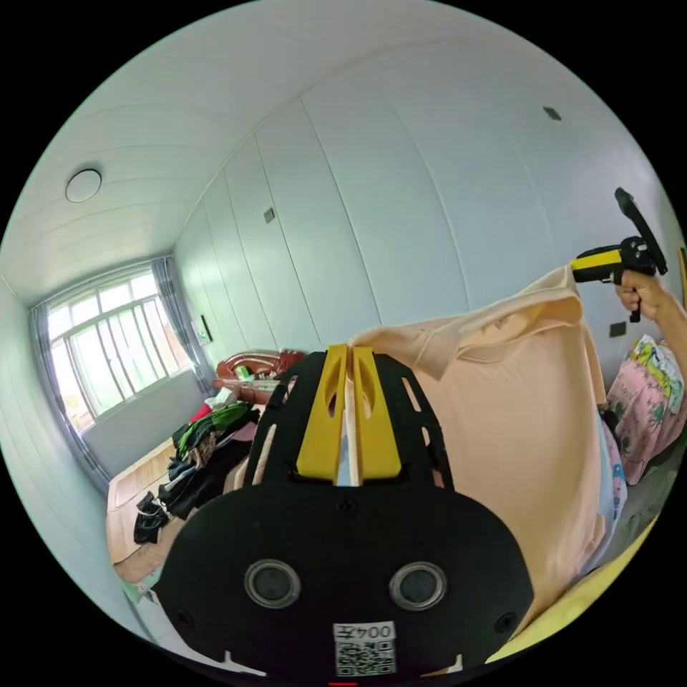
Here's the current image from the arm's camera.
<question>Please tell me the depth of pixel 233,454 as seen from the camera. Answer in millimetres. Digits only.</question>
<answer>1621</answer>
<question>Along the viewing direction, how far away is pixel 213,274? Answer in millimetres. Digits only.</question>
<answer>2619</answer>
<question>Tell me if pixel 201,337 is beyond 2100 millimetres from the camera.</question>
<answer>Yep</answer>
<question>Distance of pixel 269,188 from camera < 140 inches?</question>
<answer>Yep</answer>
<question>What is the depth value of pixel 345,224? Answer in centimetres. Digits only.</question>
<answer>140.6</answer>
